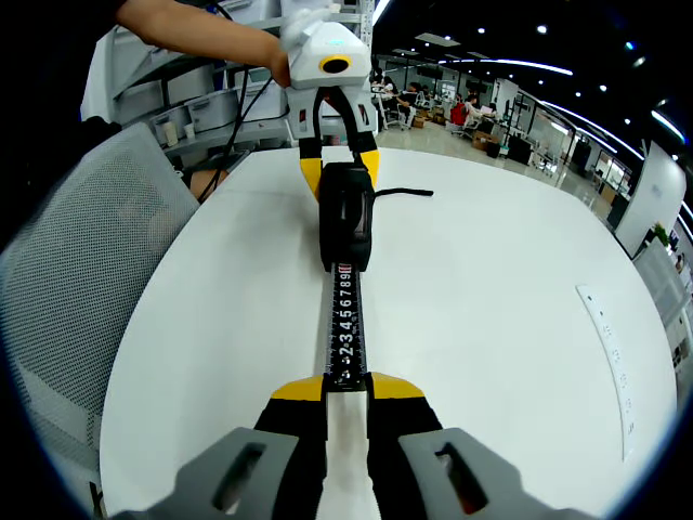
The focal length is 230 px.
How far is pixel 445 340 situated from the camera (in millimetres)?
169

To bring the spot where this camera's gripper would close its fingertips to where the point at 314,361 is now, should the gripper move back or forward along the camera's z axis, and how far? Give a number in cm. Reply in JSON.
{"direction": "forward", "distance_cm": 3.0}

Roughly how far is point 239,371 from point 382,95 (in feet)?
14.455

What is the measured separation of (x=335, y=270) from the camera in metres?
0.183

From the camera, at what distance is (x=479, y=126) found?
3459 millimetres

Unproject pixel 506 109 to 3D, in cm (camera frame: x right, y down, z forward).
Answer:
(320.3, -326.0, 305.5)

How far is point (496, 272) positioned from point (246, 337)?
0.866ft

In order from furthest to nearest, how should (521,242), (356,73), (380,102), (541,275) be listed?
1. (380,102)
2. (521,242)
3. (541,275)
4. (356,73)

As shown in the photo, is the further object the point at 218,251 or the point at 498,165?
the point at 498,165

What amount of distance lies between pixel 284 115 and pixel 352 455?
1368 mm

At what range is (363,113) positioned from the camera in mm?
201

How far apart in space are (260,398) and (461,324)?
17.2 centimetres

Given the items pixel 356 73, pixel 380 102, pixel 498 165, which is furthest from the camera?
pixel 380 102

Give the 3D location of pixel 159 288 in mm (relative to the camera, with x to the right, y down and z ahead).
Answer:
(-210, 23, 186)

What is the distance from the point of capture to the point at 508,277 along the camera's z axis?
0.222 meters

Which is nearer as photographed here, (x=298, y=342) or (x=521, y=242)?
(x=298, y=342)

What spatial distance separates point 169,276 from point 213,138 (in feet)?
3.294

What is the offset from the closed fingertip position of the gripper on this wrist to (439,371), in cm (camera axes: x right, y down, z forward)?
(6.2, 1.6, 2.6)

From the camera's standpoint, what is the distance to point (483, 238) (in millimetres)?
269

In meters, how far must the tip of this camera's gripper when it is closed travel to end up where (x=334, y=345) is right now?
0.022

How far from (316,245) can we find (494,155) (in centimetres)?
449.5

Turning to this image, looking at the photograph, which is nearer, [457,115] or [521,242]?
[521,242]

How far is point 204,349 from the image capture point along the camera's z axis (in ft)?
0.492

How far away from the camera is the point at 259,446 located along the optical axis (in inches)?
1.87

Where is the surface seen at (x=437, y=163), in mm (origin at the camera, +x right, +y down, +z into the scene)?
(201, -242, 465)

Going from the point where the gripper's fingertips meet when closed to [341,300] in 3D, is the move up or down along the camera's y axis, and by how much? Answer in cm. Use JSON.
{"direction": "up", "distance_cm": 3.8}

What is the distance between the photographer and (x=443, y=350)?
0.536ft
